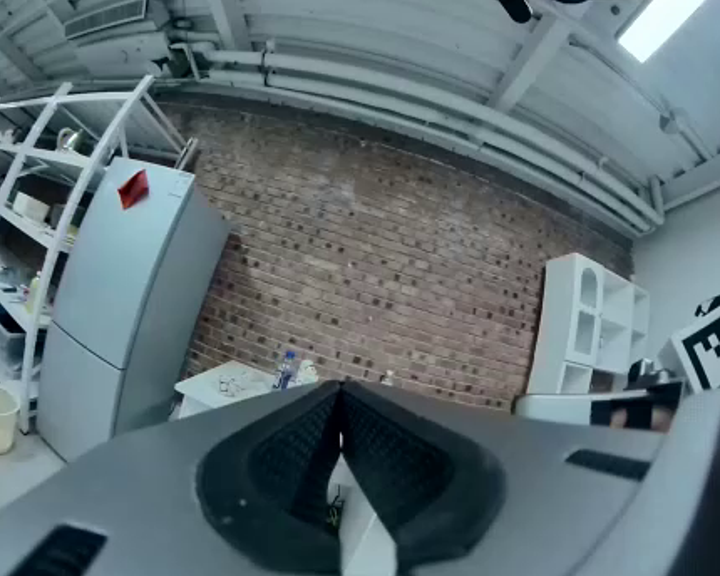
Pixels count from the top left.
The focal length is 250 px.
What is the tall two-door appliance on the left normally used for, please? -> Keeping food and drinks cold
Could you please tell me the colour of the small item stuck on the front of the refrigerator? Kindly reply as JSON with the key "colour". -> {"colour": "red"}
Which is nearer in depth, the spot at 233,380 or the spot at 136,133? -> The spot at 233,380
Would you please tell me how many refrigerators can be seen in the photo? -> There is one refrigerator in the photo.
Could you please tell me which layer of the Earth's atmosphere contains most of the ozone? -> The stratosphere
